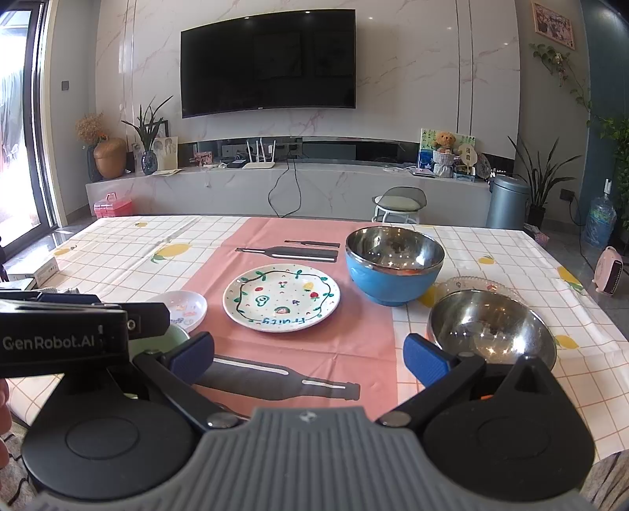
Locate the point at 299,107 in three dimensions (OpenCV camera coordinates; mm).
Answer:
(-67, -1047, 1770)

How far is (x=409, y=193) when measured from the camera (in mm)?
1398

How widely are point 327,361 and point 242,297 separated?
0.489ft

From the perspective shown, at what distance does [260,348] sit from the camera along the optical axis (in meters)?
0.304

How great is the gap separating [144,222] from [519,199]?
1779 millimetres

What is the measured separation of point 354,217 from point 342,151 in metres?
0.496

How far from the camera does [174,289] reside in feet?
1.338

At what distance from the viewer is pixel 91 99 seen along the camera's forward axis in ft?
6.094

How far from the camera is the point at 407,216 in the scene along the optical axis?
1483 mm

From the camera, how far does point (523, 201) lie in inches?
53.20

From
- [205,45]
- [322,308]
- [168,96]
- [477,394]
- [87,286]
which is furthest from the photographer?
[168,96]

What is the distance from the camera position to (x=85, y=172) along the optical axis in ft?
6.737

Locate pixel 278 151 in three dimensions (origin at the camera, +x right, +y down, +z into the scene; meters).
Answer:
(-0.210, -0.778, 1.920)

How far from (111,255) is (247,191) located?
1.410 meters

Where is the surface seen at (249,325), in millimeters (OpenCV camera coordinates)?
(-67, 67, 319)

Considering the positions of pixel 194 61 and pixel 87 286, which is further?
pixel 194 61

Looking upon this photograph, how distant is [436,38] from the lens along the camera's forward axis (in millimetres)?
1385

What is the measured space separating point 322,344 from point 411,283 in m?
0.121

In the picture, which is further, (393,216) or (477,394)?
(393,216)

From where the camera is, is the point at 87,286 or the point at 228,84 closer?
the point at 87,286

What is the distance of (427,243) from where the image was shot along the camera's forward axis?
15.15 inches

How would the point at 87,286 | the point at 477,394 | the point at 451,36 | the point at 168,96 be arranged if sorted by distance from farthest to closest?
the point at 168,96
the point at 451,36
the point at 87,286
the point at 477,394

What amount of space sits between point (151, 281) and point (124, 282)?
0.054 metres
